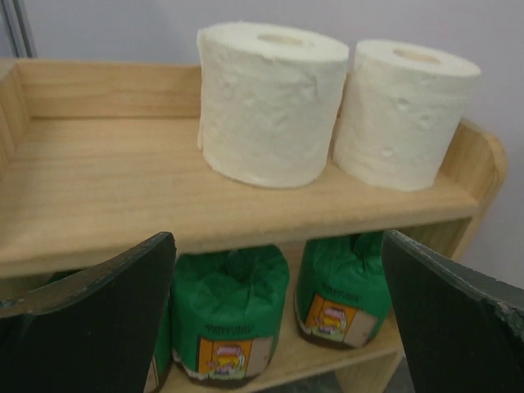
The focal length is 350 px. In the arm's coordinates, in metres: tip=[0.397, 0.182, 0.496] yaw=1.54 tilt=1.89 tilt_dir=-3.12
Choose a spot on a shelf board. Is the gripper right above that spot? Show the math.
Shelf board: pixel (100, 196)
Going straight down, the gripper lands at: (264, 326)
Offset right in the image ≈ -0.120 m
Offset up in the image ≈ 0.089 m
Image right, in the arm's axes = (cos(yaw), sin(yaw)) = (cos(1.54), sin(1.54)) = (0.031, 1.000)
Image up, in the arm's axes = (-sin(yaw), cos(yaw)) = (-1.000, 0.031)
Move = offset right * image right + offset up * image up = -0.120 * (0.031, 1.000) + 0.089 * (-1.000, 0.031) = (-0.093, -0.117) m
Target = tip + move = (0.397, 0.182) + (-0.093, -0.117) = (0.304, 0.065) m
Length of the move = sqrt((-0.093)^2 + (-0.117)^2) = 0.149 m
Lined up (within 0.02 m)? 0.149 >= 0.02, so no
